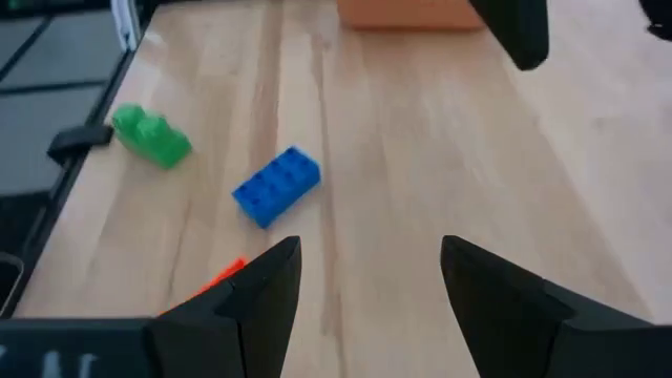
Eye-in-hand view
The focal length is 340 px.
If the green block at (145, 132) were packed so it is in the same image column as the blue block at (286, 179), would that mean pushing it left? no
If the robot exchanged the positions of the blue block at (286, 179) and the green block at (145, 132), would the blue block at (286, 179) appear on the left or right of the green block at (145, 132)? left
